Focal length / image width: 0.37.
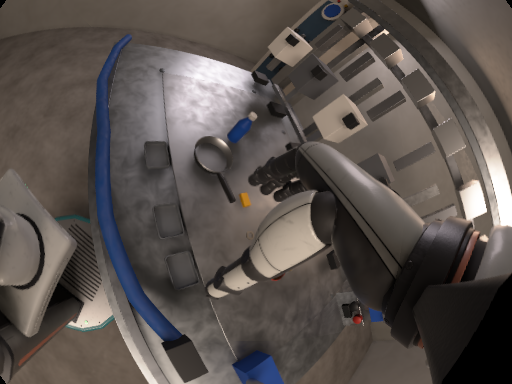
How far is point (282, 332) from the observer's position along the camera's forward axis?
54.7cm

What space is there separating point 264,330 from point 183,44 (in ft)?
11.288

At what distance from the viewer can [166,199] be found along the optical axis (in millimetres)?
513

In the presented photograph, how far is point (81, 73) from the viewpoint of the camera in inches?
42.19

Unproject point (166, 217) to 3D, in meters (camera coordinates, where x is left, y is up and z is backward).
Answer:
(0.249, -0.071, -0.486)

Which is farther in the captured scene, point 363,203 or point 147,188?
point 147,188

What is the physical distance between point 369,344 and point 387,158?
3264mm

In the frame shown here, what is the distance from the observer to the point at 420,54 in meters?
0.508

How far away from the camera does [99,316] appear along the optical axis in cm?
57.7

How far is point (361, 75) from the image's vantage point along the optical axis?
89.24 inches

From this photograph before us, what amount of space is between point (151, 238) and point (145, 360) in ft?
1.096

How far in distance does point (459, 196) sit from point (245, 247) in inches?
37.79

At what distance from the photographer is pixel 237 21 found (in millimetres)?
2239

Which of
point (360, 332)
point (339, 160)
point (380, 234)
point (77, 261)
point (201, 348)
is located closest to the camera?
point (380, 234)

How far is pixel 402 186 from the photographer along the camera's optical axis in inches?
82.58

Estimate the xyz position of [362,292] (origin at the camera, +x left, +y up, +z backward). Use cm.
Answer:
(-5.0, -4.7, -7.1)

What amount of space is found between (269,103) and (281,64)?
0.834 m

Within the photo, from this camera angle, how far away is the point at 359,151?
2.541 meters

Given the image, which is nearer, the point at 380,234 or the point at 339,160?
the point at 380,234

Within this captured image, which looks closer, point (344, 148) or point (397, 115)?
point (397, 115)

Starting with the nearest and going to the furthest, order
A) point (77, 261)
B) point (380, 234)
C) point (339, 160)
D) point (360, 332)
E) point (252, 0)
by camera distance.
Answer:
point (380, 234)
point (339, 160)
point (77, 261)
point (252, 0)
point (360, 332)

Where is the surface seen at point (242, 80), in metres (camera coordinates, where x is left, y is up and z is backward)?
(0.083, 0.688, -1.032)

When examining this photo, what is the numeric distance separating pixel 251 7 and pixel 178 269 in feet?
11.589
